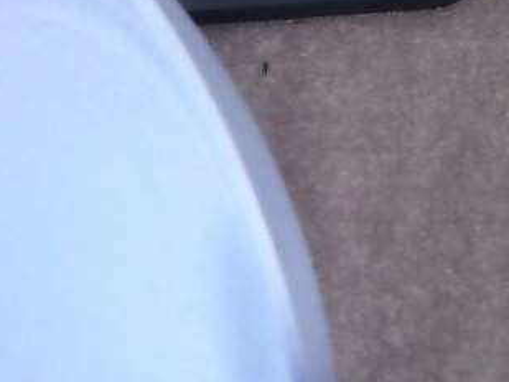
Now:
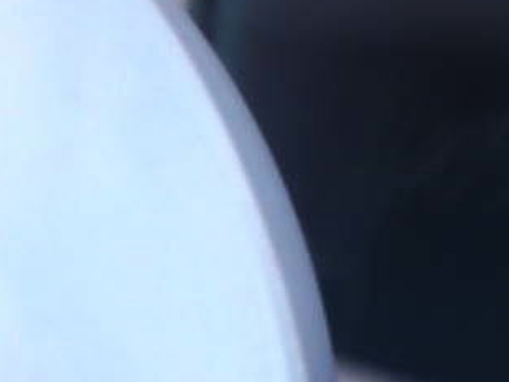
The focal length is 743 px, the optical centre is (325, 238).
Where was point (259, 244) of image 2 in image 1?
moved
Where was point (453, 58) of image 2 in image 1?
out of view
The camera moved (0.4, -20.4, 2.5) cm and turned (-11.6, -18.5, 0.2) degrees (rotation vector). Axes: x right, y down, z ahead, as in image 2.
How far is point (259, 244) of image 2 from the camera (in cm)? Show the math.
Match in image 1: it moved, so can't triangulate
Estimated depth: about 9.2 cm
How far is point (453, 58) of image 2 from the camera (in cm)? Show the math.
Match in image 1: out of view, so can't triangulate
Estimated depth: about 23.8 cm
